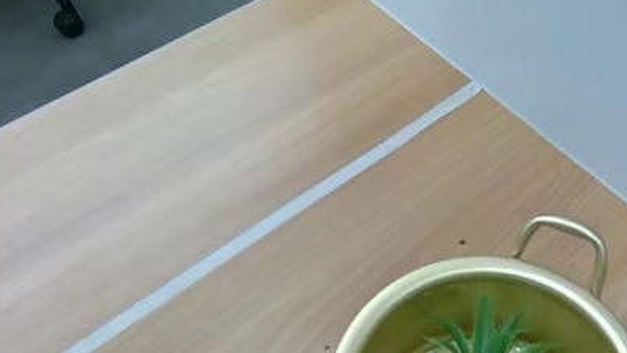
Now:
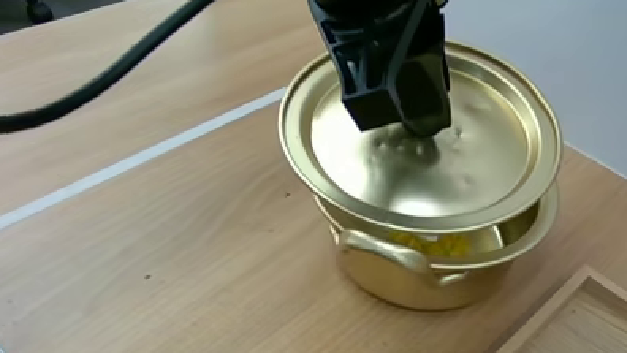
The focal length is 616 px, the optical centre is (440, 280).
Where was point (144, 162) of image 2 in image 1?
[172, 298]
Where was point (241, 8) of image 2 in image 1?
[302, 41]
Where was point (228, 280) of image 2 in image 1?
out of view
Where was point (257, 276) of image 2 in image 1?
out of view
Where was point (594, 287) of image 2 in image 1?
out of view
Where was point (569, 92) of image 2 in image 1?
out of view
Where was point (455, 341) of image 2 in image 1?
out of view
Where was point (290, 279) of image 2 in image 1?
out of view
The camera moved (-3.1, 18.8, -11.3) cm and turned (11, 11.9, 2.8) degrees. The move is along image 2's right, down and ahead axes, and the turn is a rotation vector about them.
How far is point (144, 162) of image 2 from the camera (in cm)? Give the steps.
Same point in image 1: (172, 298)
Lens distortion: small
Without the rotation = (172, 298) rotated by (-11, -11.9, -2.8) degrees = (-5, 448)
Disparity in y = 448 - 162 = 286 px
Pixels from centre = 448 - 280 = 168 px
Depth = (focal length * move down - pixels from centre * move ahead) / disparity = (616 * 18.8 - 168 * (-11.3)) / 286 = (11580.8 - (-1898.4)) / 286 = 13479.2 / 286 = 47.1 cm
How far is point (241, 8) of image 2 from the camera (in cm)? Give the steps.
Same point in image 1: (302, 41)
Lens distortion: small
Without the rotation = (302, 41) rotated by (-11, -11.9, -2.8) degrees = (161, 168)
Disparity in y = 168 - 8 = 160 px
Pixels from centre = 168 - 280 = -112 px
Depth = (focal length * move down - pixels from centre * move ahead) / disparity = (616 * 18.8 - (-112) * (-11.3)) / 160 = (11580.8 - 1265.6) / 160 = 10315.2 / 160 = 64.5 cm
